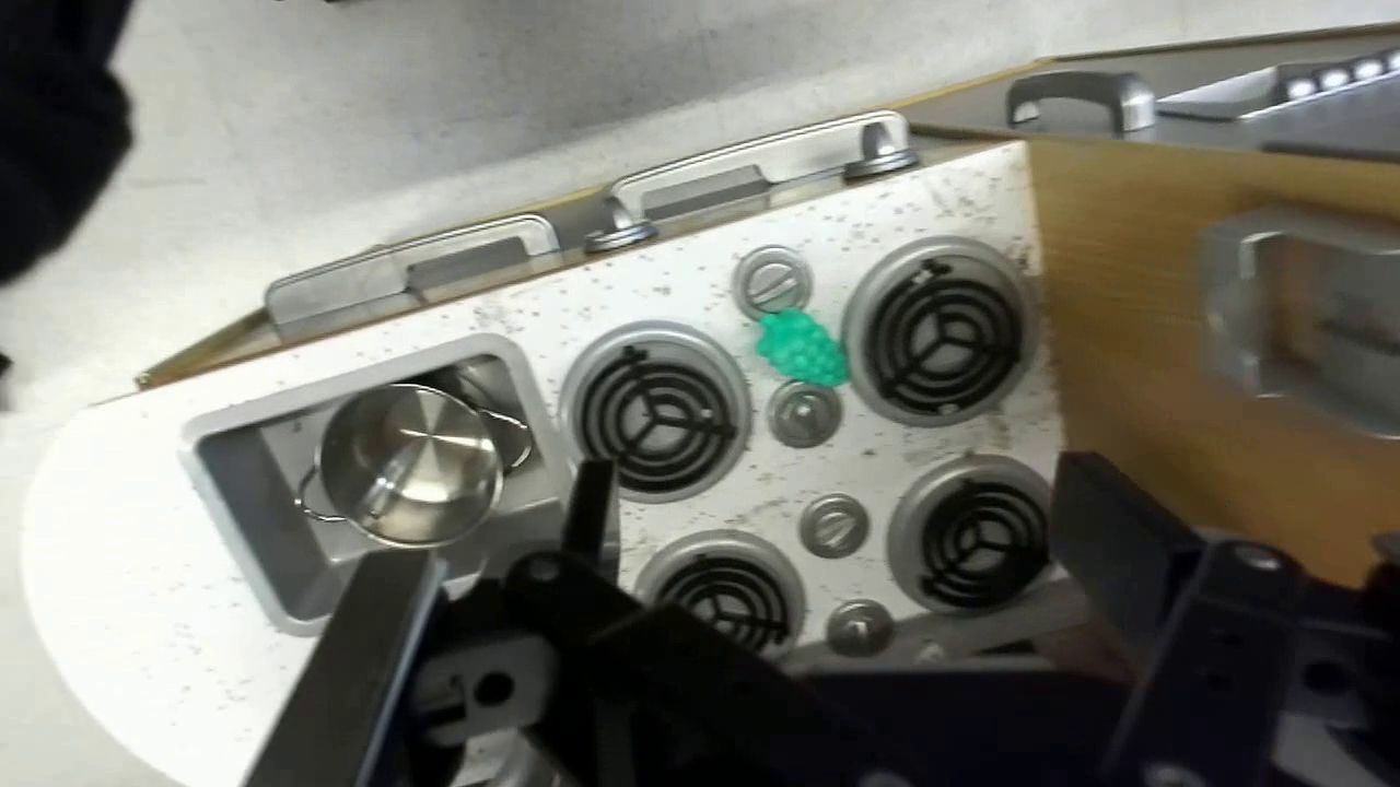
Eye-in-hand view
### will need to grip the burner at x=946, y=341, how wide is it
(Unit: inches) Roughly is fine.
Close to 5 in.

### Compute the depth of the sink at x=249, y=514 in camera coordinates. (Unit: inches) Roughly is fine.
It's 22 in away.

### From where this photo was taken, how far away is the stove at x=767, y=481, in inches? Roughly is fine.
About 23 in from the camera.

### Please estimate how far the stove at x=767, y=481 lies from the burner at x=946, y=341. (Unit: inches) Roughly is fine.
Estimated: 6 in.

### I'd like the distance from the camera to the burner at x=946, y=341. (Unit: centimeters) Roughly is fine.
About 53 cm.

